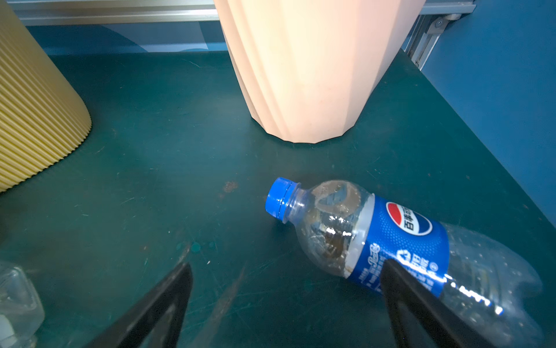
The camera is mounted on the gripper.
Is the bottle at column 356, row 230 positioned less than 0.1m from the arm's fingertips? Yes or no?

yes

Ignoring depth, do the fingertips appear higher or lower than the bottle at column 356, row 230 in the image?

lower

